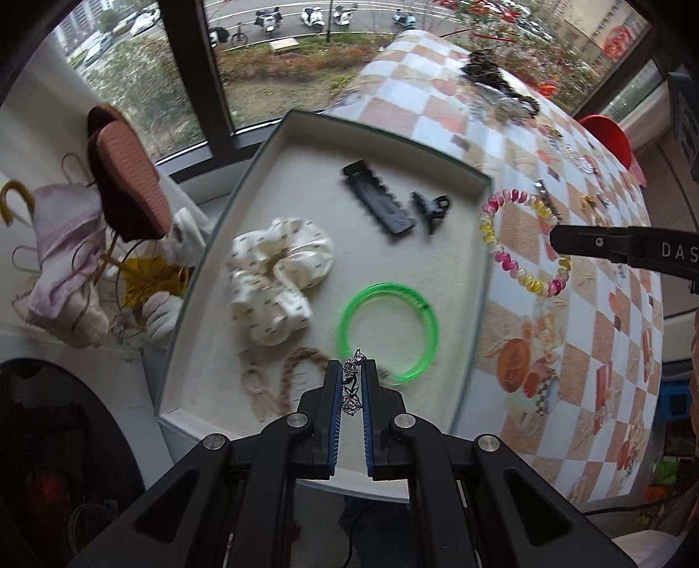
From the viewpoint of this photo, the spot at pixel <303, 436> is 7 cm away.
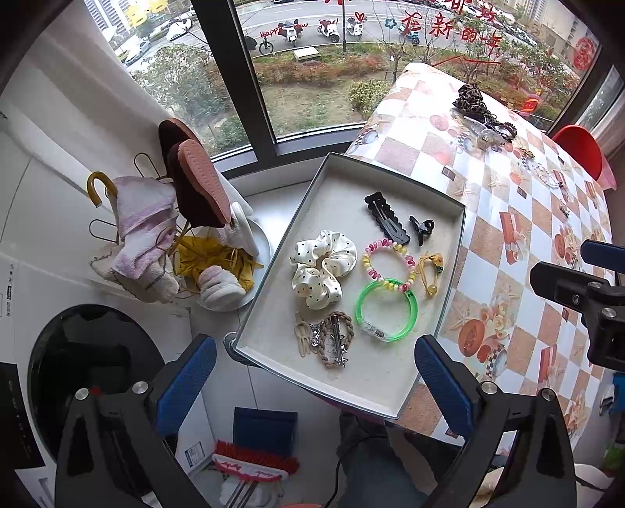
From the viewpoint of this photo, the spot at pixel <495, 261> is 30 cm away.
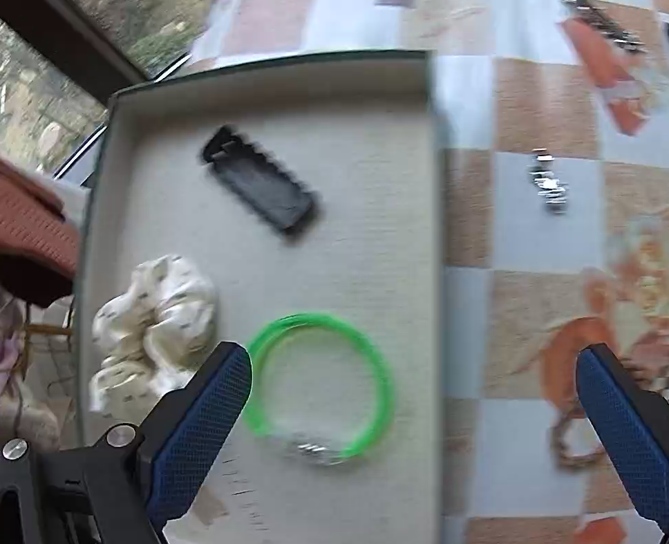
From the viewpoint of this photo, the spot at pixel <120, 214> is 26 cm away.
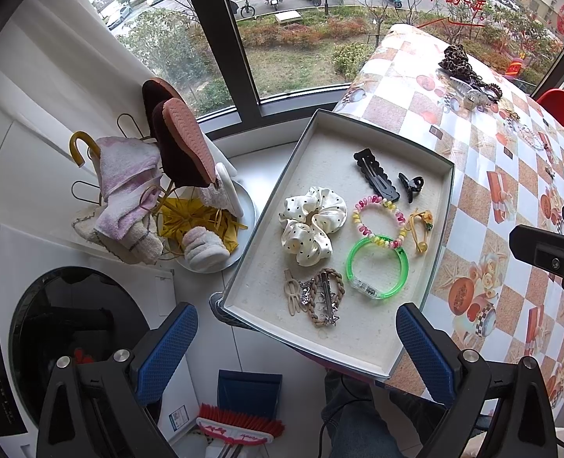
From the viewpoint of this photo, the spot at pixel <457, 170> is 30 cm away.
